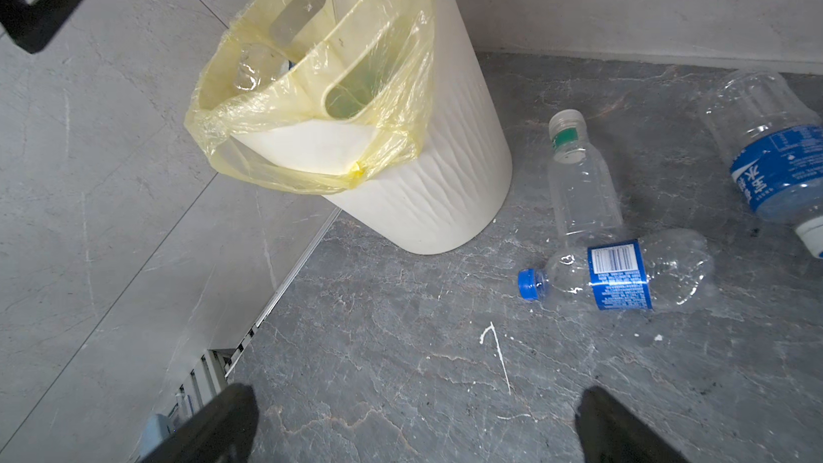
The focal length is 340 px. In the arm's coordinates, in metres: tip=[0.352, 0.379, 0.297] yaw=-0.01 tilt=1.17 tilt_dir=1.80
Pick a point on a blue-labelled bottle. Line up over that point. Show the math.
Blue-labelled bottle: at (798, 175)
Where the gripper would land: (569, 448)
Error right in the picture ≈ 0.215 m
Error up in the picture ≈ 0.149 m
Picture right, in the arm's axes = (cos(yaw), sin(yaw)) = (cos(-0.01), sin(-0.01)) = (1.000, -0.010)
Picture up, in the arm's axes = (-sin(yaw), cos(yaw)) = (0.010, 1.000)
Move = error right * picture right + error up * picture up = 0.215 * (1.000, -0.010) + 0.149 * (0.010, 1.000) = (0.216, 0.147) m
Goal = tip + move = (0.352, 0.379) + (0.216, 0.147) = (0.568, 0.526) m
Length of the move = sqrt(0.216^2 + 0.147^2) = 0.261 m
Lined up before moving (within 0.02 m)? 0.261 >= 0.02, so no
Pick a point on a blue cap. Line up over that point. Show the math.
Blue cap: at (528, 275)
Where the gripper would land: (569, 448)
Error right in the picture ≈ 0.003 m
Error up in the picture ≈ 0.137 m
Picture right, in the arm's axes = (cos(yaw), sin(yaw)) = (cos(-0.01), sin(-0.01)) = (1.000, -0.010)
Picture up, in the arm's axes = (-sin(yaw), cos(yaw)) = (0.010, 1.000)
Move = error right * picture right + error up * picture up = 0.003 * (1.000, -0.010) + 0.137 * (0.010, 1.000) = (0.004, 0.137) m
Goal = tip + move = (0.352, 0.379) + (0.004, 0.137) = (0.356, 0.516) m
Length of the move = sqrt(0.004^2 + 0.137^2) = 0.137 m
Lined up before moving (within 0.02 m)? 0.137 >= 0.02, so no
